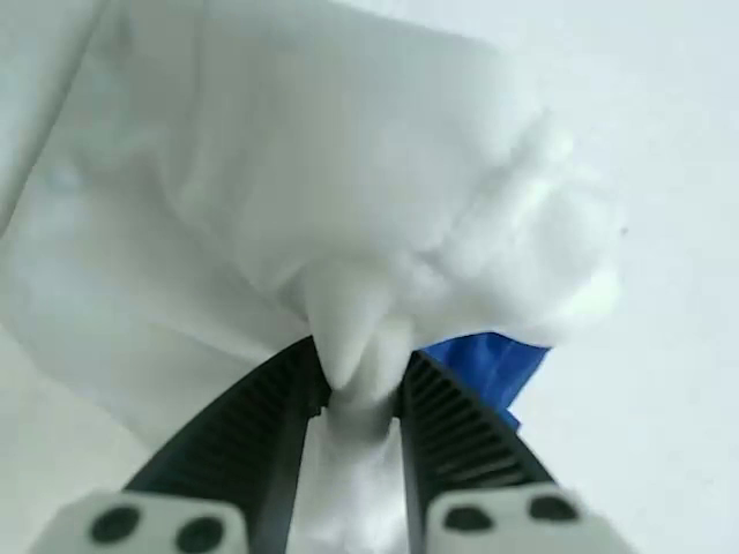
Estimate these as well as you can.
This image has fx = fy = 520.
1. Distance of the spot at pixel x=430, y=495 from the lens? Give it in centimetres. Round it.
Approx. 8cm.
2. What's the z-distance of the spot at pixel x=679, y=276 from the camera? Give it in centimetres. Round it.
Approx. 25cm.
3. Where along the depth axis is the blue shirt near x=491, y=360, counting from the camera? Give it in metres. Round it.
Approx. 0.22m.
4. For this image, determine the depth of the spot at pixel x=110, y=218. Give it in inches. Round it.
Approx. 7in.
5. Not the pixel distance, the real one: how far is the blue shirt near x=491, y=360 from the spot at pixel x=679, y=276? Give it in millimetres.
Approx. 109mm.
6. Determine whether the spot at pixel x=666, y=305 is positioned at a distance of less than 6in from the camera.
Nope.
